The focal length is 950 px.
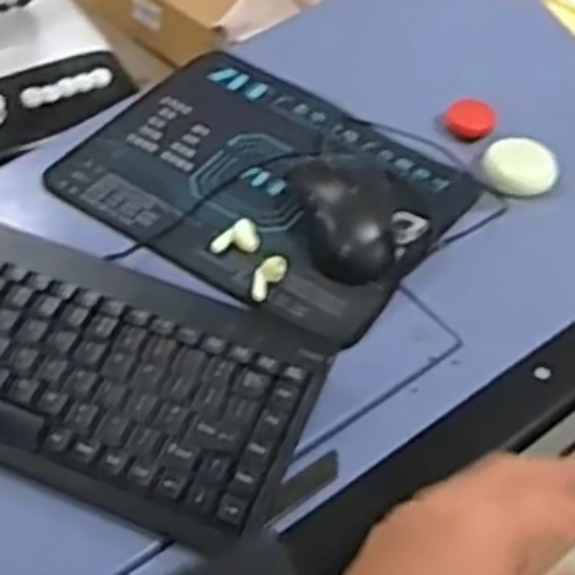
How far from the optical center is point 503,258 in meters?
0.654

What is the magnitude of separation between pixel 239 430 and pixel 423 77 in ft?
1.286

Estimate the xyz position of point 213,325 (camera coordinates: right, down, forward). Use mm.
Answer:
(-44, 23, 566)

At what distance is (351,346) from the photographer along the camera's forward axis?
23.19 inches

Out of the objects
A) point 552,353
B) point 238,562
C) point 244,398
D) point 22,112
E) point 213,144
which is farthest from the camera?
point 22,112

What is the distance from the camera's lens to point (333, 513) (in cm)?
51.2

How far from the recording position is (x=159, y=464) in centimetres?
50.0

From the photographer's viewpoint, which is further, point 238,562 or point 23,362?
point 23,362

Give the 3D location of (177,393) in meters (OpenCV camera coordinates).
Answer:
(-0.062, 0.060, 0.529)

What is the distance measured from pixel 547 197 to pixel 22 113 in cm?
60.0

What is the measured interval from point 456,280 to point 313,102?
0.197m

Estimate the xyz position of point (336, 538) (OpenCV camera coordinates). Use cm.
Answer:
(2.5, 13.1, 49.9)

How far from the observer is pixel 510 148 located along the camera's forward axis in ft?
2.391

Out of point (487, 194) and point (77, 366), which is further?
point (487, 194)

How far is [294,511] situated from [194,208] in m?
0.237

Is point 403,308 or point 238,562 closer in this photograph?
point 238,562

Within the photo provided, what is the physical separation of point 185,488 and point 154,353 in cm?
8.8

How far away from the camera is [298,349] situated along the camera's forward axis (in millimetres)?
559

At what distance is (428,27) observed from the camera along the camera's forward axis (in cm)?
81.5

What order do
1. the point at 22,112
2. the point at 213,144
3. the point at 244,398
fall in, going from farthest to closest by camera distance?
1. the point at 22,112
2. the point at 213,144
3. the point at 244,398

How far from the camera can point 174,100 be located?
2.380 feet

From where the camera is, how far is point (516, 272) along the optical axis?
64.6 centimetres

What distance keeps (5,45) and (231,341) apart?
2.409 feet
